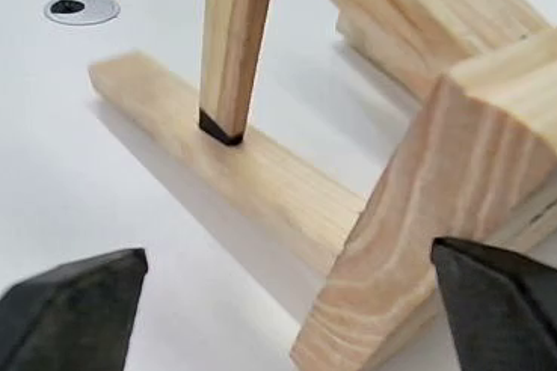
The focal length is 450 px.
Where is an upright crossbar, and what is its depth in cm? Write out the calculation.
Pixel: (239, 21)
Opposite edges: (204, 7), (266, 12)
Span in pixels = sqrt((266 - 204)^2 + (12 - 7)^2) = 62 px
Physical span ≈ 3.0 cm
Distance = focal length * physical span / span in pixels = 450 * 3.0 / 62 = 21.8 cm
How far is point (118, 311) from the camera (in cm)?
8.7
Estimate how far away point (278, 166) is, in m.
0.255
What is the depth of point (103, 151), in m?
0.278
